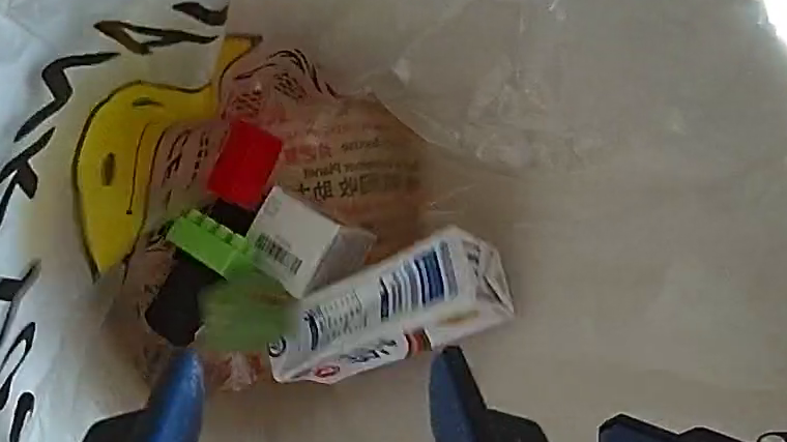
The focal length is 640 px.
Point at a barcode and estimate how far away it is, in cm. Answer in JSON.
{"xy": [420, 282], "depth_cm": 26.4}
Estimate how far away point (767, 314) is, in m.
0.166
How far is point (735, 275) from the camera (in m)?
0.175
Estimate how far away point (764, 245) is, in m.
0.160
